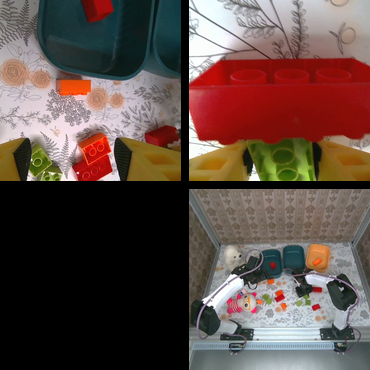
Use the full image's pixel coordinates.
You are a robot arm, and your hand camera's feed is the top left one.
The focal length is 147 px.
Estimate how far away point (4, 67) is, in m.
0.216
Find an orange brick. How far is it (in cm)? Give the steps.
Position in the image: (95, 148)
Edges: (90, 137), (100, 157)
Span in pixels = sqrt((100 - 90)^2 + (157 - 137)^2) = 22 px
True span: about 3.7 cm
Distance from the camera = focal length * true span / span in pixels = 147 * 3.7 / 22 = 24.7 cm
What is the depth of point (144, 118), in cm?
30.3
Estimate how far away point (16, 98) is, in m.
0.223
